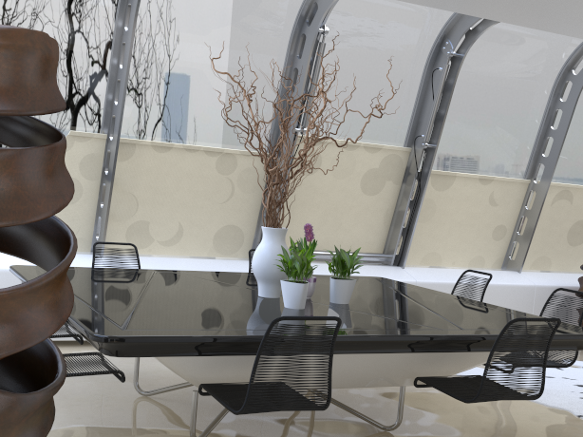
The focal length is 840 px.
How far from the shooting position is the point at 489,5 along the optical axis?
633cm

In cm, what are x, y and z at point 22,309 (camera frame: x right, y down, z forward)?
(-75, 25, 232)

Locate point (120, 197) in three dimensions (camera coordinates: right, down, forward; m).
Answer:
(-1.48, -0.18, 7.26)

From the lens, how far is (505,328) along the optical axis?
4.09m

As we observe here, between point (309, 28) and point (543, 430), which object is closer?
point (543, 430)

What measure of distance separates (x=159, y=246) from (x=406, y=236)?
2.50 m

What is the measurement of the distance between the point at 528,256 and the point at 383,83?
9.51ft

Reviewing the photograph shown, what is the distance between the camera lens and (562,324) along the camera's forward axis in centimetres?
511

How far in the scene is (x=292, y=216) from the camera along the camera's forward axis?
8.05 m

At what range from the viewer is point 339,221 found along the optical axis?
8.29 meters

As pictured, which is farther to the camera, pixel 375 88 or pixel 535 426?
pixel 375 88

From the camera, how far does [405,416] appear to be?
553cm

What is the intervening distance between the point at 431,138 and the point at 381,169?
0.57 metres

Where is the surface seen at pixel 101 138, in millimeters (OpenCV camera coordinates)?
(-1573, -660, 6998)

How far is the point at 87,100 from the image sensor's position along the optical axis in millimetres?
6927

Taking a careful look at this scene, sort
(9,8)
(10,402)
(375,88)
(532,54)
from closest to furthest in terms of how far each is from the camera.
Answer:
(10,402), (9,8), (375,88), (532,54)

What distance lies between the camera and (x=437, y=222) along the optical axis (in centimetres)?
880

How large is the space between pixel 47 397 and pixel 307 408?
5.28ft

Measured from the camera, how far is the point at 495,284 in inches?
344

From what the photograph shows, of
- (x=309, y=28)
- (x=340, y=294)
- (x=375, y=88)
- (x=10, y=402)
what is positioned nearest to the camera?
(x=10, y=402)

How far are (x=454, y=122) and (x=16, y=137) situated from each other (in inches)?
252

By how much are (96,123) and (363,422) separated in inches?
134

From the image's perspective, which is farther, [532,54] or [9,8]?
[532,54]
